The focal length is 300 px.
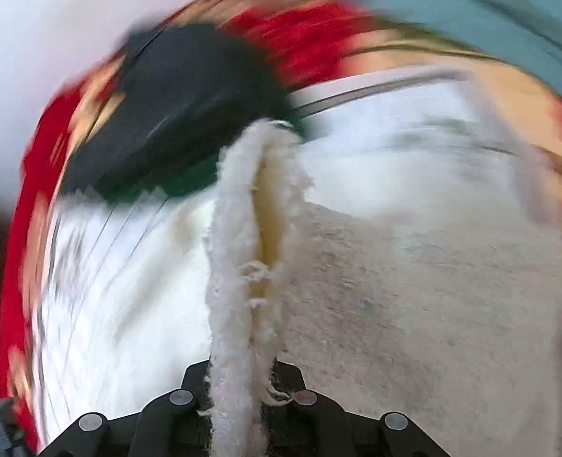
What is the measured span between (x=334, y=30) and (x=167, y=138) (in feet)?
0.802

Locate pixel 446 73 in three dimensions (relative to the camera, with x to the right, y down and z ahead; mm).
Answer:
(165, -154, 226)

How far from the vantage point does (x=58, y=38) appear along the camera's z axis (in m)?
0.621

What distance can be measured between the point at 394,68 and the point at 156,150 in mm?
248

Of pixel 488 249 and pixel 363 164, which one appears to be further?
pixel 363 164

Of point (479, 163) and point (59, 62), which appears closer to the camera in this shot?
point (479, 163)

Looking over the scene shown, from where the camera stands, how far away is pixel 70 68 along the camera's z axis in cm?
74.4

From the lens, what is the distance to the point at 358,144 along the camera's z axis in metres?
0.225

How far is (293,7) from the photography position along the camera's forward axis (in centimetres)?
35.0

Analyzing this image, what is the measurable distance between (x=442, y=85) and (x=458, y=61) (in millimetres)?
53

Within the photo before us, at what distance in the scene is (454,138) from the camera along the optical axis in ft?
0.642

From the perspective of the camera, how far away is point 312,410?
69 mm

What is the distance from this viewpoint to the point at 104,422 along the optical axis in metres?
0.056

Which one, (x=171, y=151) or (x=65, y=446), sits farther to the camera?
(x=171, y=151)

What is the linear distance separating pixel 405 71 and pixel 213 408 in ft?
0.996

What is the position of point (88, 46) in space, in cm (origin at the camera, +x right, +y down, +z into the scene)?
(-61.7, -65.4, 70.5)

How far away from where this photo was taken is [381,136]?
221 mm
